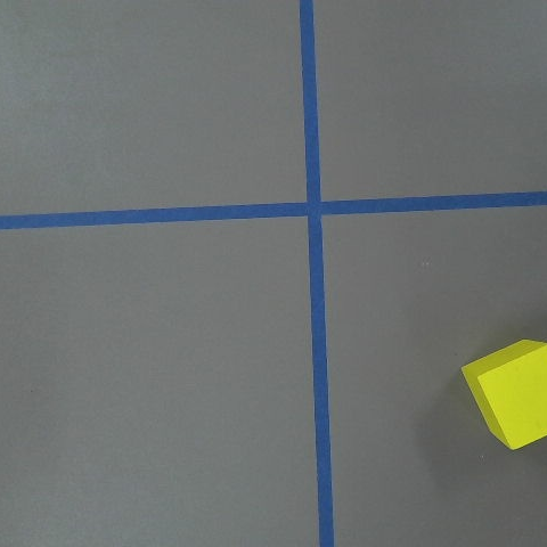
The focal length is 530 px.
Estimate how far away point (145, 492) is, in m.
0.371
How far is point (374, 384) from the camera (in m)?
0.372
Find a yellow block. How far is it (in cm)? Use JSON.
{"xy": [519, 384], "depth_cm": 31.8}
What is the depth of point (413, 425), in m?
0.370
